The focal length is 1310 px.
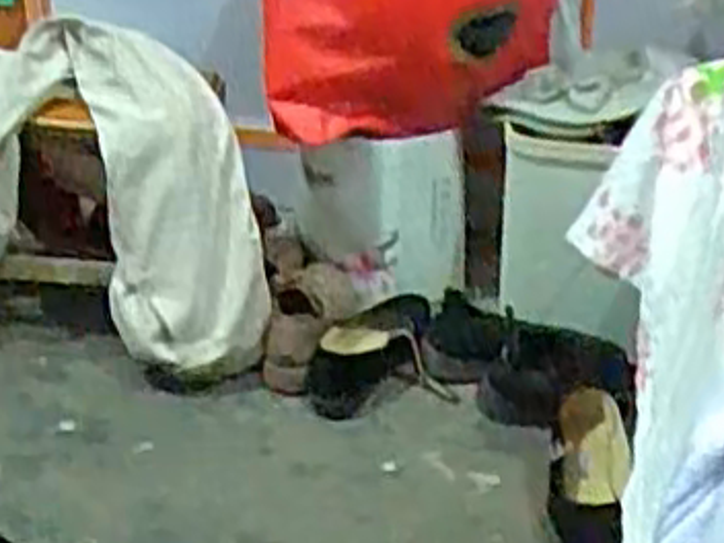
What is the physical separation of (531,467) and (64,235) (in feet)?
2.023

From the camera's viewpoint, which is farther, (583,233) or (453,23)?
(453,23)

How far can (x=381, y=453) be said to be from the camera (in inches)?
58.87

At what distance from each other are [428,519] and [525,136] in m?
0.475

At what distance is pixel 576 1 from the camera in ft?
5.232

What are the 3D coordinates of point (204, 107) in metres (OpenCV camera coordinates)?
(-0.176, -0.183, 1.465)

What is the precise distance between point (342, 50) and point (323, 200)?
10.69 inches

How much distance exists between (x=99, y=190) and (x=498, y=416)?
54.0 centimetres

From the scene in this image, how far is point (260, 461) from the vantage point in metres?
1.503

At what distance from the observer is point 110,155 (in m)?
1.502

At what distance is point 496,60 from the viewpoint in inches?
63.42

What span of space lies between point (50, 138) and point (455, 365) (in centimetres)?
54.9

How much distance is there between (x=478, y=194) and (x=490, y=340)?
0.242 m

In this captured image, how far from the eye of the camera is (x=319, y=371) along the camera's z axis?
5.107ft

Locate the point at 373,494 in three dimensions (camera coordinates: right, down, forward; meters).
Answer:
(0.013, 0.251, 1.480)

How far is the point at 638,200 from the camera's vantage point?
1224 mm

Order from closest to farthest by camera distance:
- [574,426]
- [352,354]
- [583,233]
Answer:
1. [583,233]
2. [574,426]
3. [352,354]

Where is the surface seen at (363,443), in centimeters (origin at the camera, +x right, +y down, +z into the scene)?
(0.1, 19.9, 152.1)

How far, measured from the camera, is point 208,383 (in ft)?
5.096

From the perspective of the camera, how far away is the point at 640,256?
124.3 centimetres

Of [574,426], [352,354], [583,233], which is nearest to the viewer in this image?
[583,233]

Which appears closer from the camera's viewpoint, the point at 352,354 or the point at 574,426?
the point at 574,426

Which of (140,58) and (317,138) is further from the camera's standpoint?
(317,138)
